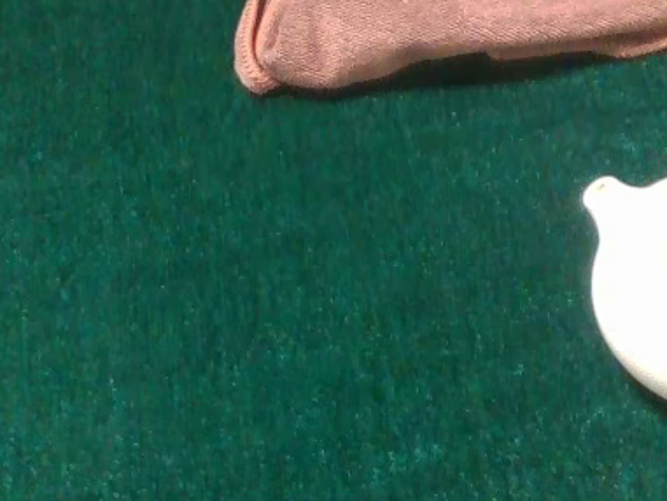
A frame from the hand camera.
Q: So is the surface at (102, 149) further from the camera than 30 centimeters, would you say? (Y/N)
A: Y.
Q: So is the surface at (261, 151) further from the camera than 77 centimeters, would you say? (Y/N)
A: N.
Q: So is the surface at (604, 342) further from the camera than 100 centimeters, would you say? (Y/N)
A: N.
